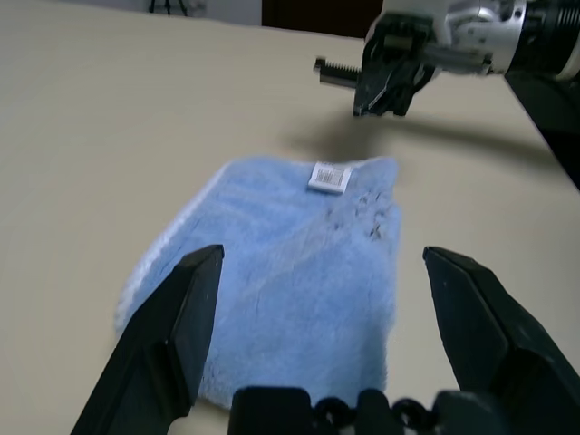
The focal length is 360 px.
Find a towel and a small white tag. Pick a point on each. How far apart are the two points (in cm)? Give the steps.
Towel: at (304, 310), depth ≈ 18.5 cm
Small white tag: at (329, 177), depth ≈ 27.0 cm
Gap across the image ≈ 8.2 cm
Depth gap = 27.0 − 18.5 = 8.5 cm
Distance = √(gap across the image² + depth gap²) = √(8.2² + 8.5²) = 11.8 cm
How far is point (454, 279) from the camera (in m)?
0.10
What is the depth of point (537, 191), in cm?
31.8
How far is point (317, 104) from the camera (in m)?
0.40
